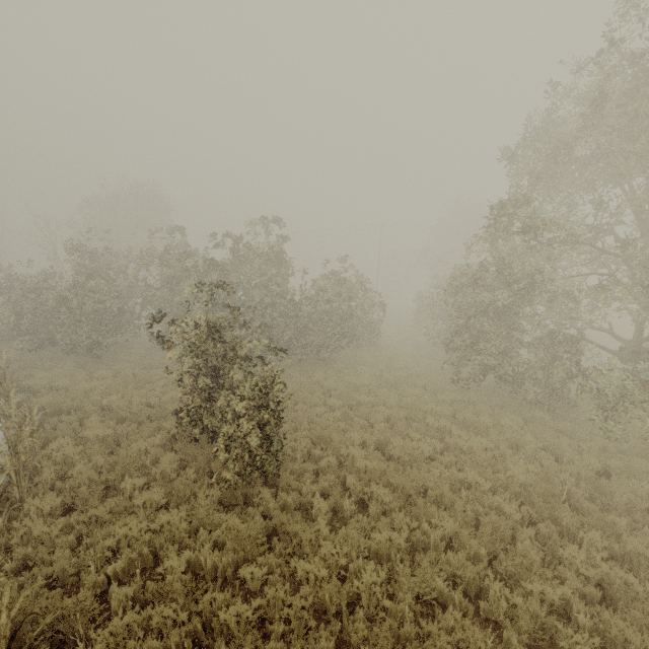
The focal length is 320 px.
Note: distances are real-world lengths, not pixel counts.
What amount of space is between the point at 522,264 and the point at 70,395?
52.9 feet

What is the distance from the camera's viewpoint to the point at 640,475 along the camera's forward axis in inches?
311

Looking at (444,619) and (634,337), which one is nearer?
(444,619)

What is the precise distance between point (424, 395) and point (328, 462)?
624cm

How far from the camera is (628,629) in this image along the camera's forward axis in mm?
4516

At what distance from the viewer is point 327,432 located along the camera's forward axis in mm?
9031

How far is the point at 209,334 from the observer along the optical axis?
7527 millimetres

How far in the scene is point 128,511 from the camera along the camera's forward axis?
644 centimetres

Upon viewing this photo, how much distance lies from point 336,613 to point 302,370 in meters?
10.5

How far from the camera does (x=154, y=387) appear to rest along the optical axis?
1296 cm

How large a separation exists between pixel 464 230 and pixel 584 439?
1332 inches

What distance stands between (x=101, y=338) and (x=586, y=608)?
63.4ft

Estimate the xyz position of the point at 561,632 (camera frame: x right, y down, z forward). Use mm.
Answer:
(3361, 4368, 4605)

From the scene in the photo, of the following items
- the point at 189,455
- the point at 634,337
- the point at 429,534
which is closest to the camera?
the point at 429,534

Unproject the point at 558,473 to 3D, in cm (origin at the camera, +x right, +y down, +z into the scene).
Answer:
(564, 358, 782)

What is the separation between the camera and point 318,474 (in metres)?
8.23

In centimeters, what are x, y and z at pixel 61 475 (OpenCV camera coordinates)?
(-631, 361, 778)

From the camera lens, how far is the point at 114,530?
5719mm

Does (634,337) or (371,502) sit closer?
(371,502)

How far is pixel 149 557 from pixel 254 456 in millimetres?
2267

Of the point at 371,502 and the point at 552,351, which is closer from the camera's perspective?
the point at 371,502

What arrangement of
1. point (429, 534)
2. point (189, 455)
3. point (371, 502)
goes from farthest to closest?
point (189, 455), point (371, 502), point (429, 534)

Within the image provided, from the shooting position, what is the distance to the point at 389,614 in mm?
4703
